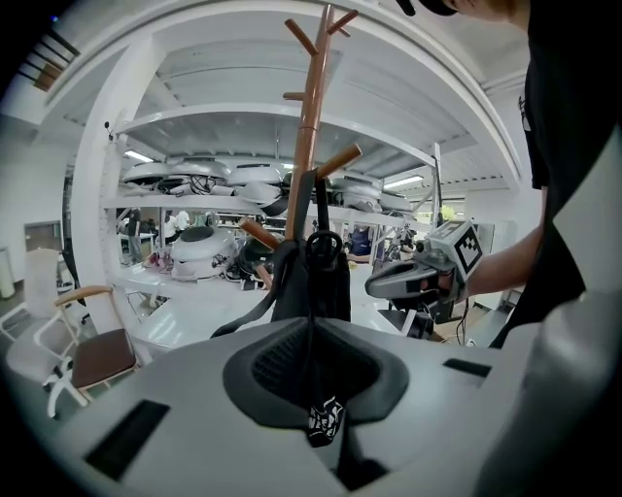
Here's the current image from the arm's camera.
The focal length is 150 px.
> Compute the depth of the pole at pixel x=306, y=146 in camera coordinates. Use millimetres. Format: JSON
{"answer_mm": 195}
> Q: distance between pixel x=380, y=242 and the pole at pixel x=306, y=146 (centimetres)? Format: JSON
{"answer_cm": 136.1}
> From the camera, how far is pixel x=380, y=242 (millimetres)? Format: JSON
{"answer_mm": 1374}
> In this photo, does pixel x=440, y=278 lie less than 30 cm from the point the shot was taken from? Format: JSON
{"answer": true}
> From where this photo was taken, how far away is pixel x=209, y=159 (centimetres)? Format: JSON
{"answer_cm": 64.5}
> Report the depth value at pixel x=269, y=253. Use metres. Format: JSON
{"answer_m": 0.769}
